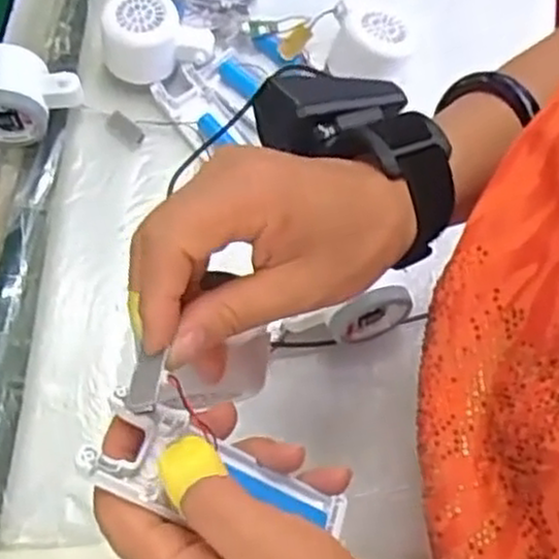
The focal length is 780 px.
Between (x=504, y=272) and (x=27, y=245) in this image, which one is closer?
(x=504, y=272)

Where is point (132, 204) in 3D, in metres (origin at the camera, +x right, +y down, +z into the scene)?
(-0.111, -0.056, 0.596)

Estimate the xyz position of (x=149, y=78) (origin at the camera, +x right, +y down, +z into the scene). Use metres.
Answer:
(-0.100, -0.153, 0.611)

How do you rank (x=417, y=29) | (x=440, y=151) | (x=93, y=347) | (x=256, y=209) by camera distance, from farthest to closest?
1. (x=417, y=29)
2. (x=93, y=347)
3. (x=440, y=151)
4. (x=256, y=209)

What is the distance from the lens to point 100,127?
60.7cm

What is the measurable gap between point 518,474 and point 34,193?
44.5cm

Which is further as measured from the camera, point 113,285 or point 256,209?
point 113,285

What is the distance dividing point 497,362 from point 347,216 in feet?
0.254

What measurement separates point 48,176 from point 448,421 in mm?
410

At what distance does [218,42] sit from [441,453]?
1.481 ft

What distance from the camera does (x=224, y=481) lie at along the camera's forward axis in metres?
0.261

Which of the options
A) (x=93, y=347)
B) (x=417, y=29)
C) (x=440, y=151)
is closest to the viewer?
(x=440, y=151)

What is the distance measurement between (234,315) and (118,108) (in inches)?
14.16

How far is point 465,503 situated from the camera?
10.56 inches

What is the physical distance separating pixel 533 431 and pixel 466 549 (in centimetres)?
4.6

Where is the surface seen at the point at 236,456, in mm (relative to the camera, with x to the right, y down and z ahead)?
(-17, 72, 314)

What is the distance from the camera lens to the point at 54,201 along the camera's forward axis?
1.934 feet

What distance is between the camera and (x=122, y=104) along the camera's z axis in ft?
2.003

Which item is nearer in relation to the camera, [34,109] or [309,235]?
[309,235]

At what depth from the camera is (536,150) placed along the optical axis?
289mm

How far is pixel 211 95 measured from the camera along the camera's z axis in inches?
24.23

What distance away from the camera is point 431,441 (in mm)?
282

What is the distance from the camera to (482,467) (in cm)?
27.4
